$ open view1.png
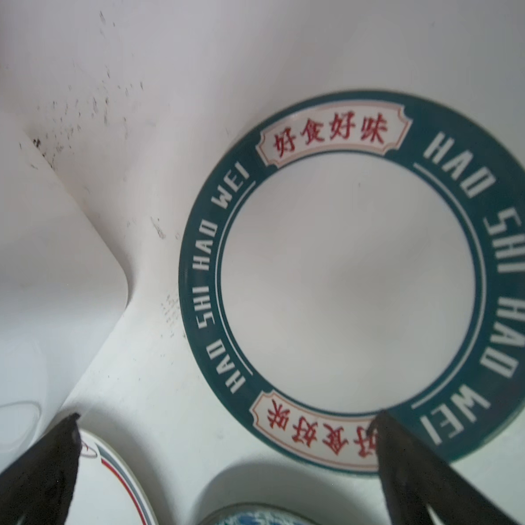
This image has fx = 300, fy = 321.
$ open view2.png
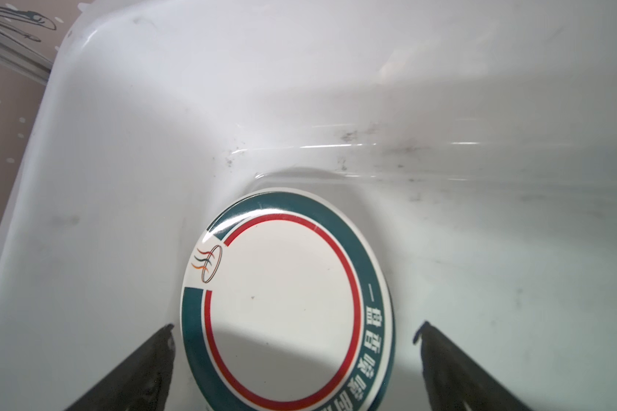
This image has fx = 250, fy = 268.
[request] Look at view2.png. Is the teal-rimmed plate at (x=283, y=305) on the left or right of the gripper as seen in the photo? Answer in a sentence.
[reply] Relative to my fingers, the teal-rimmed plate at (x=283, y=305) is on my left.
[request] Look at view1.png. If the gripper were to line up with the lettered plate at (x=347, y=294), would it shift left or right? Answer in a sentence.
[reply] With respect to the fingers, the lettered plate at (x=347, y=294) is located on the right.
